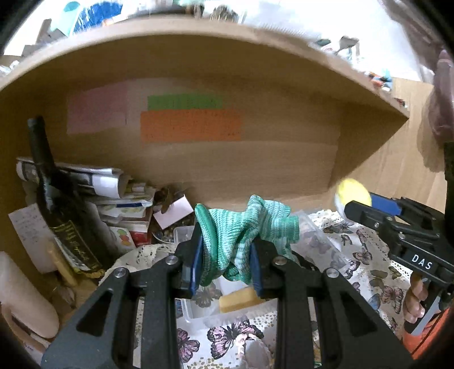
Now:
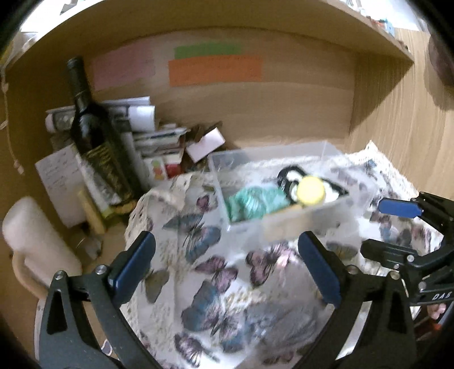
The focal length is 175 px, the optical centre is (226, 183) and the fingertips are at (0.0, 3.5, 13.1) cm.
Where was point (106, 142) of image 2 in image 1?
[70, 221]
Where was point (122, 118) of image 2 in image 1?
[86, 186]
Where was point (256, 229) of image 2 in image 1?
[215, 310]
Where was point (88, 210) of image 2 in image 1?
[59, 266]
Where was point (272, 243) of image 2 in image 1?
[232, 321]
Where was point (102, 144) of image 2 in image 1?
[66, 222]
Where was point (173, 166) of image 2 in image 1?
[140, 234]
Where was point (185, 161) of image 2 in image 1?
[152, 226]
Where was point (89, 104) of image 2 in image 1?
[52, 173]
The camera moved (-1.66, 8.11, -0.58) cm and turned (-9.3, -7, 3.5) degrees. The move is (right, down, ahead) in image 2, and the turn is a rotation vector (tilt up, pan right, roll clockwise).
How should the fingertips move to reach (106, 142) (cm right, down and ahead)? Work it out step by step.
In image 1: (70, 221)
Lens distortion: too large to triangulate
Depth ≈ 18.1 cm
Right of the camera ≈ -15.4 cm
Down from the camera ≈ -5.3 cm
From the fingertips = (right, down, depth) - fingertips = (-15.4, -5.3, 18.1) - (0.0, 3.5, 13.1) = (-15.4, -8.8, 5.0) cm
Would the fingertips close on that exact spot? no
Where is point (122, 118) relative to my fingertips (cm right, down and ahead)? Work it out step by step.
In image 1: (86, 186)
Lens distortion: too large to triangulate
Depth ≈ 21.7 cm
Right of the camera ≈ -15.8 cm
Down from the camera ≈ -9.9 cm
From the fingertips = (right, down, depth) - fingertips = (-15.8, -9.9, 21.7) - (0.0, 3.5, 13.1) = (-15.8, -13.4, 8.6) cm
Would the fingertips close on that exact spot? no
